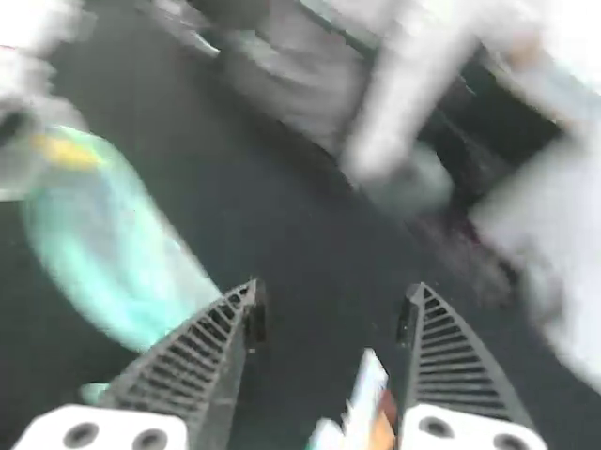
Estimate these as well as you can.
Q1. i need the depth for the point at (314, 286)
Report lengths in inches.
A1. ~17.2 in

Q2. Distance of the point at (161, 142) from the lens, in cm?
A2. ~47.7 cm

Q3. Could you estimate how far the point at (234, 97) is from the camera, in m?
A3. ~0.580 m

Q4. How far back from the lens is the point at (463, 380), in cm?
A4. ~8.6 cm

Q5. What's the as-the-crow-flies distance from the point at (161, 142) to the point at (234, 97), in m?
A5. ~0.146 m

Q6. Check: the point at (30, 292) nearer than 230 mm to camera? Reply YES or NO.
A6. NO

